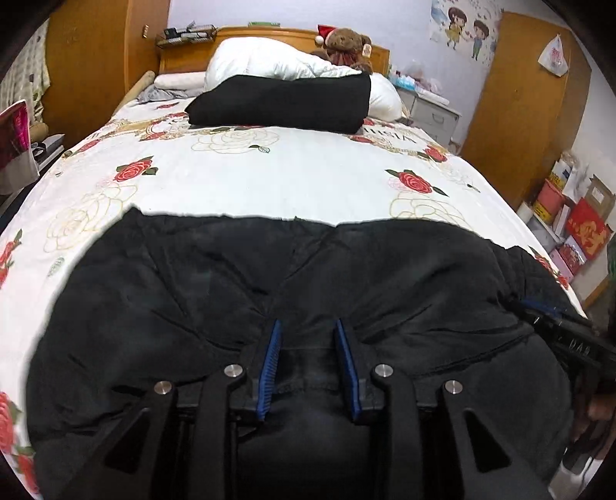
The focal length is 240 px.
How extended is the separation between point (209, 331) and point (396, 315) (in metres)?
0.119

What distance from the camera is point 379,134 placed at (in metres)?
0.694

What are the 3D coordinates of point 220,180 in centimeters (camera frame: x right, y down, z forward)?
(-13.1, -12.9, 33.6)

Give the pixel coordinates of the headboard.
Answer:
(246, 32)

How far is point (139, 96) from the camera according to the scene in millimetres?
726

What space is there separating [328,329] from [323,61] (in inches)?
40.13

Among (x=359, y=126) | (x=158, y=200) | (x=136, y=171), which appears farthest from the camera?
(x=359, y=126)

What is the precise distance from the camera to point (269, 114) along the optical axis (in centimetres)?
53.9

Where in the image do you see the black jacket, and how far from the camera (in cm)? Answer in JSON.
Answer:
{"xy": [216, 292], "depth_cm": 15.0}

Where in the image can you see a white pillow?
[261,62]

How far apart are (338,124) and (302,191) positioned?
15.51 inches

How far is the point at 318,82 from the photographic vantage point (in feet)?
1.783

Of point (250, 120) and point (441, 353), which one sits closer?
point (441, 353)

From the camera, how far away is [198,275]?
157 mm

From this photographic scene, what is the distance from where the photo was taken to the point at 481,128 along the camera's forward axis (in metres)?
1.351

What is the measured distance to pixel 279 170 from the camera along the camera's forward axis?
38.0 cm

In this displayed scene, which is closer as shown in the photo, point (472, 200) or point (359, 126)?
point (472, 200)

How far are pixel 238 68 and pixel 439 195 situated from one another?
0.840 meters

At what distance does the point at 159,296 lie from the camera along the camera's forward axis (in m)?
0.142

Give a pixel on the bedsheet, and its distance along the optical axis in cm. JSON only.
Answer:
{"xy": [269, 177], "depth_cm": 35.9}

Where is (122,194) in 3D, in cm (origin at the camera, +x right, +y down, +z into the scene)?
(-29.8, -11.5, 29.1)
